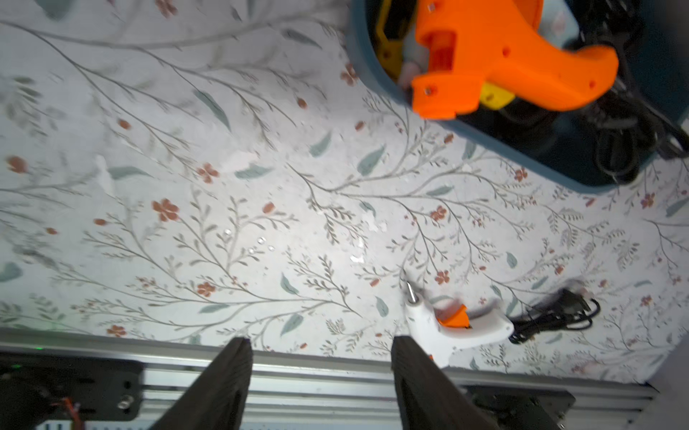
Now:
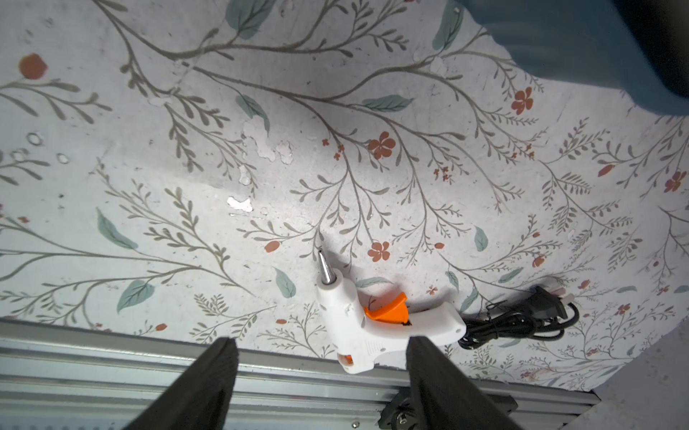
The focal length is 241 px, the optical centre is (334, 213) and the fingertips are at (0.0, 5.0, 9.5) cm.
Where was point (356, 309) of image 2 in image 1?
[433, 319]
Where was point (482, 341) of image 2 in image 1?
[527, 336]
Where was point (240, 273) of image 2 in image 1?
[354, 302]
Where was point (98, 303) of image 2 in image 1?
[270, 332]
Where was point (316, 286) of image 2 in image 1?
[403, 306]
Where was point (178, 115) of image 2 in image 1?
[330, 217]
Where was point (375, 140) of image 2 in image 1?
[434, 211]
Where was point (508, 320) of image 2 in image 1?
[545, 318]
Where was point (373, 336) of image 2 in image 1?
[447, 338]
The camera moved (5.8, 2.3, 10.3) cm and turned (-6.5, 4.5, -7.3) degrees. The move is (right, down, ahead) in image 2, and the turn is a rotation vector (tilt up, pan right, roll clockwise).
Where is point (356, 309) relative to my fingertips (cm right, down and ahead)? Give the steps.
Same point in image 1: (433, 319)
Lens distortion: small, but non-square pixels can throw off triangulation
Depth by eye ≈ 18.2 cm
Right of the camera ≈ 1.7 cm
Down from the camera ≈ 6.8 cm
Offset = (right, down, depth) - fingertips = (1.7, 6.8, 18.2) - (0.0, 5.0, 9.5) = (1.7, 1.8, 8.7) cm
If I closed now, would that point be between the fingertips? no
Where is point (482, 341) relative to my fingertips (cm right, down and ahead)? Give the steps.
Same point in image 1: (527, 336)
Lens distortion: small
Corrected for the turn = (527, 336) rotated by (6.5, -4.5, 7.3) degrees = (476, 318)
Shift in y = 318 - 341 = -23 px
Pixels from centre = 318 - 213 = 105 px
Depth = (focal length * move down - pixels from centre * move ahead) / shift = (241 * 2.3 - 105 * 10.3) / (-23) = (554.3 - 1081.5) / (-23) = -527.2 / (-23) = 22.9 cm
Right of the camera ≈ 14.1 cm
Down from the camera ≈ 11.5 cm
Offset = (right, down, depth) - fingertips = (14.1, 11.5, 22.9) - (0.0, 5.0, 9.5) = (14.1, 6.5, 13.4) cm
If I closed now, would that point be between the fingertips? no
